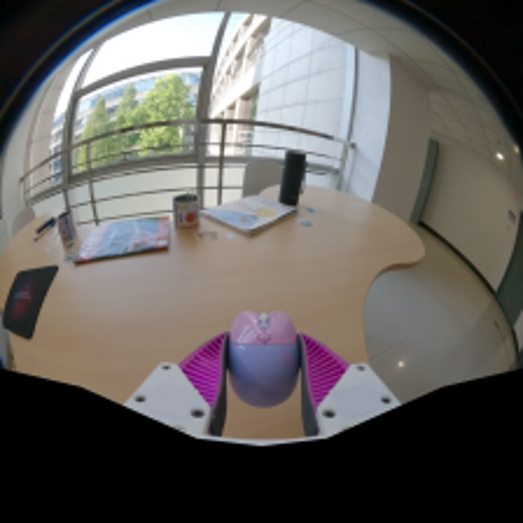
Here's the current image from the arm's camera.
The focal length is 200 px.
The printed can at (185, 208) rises 3.4 inches from the work surface.
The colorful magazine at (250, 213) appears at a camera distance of 25.2 inches.
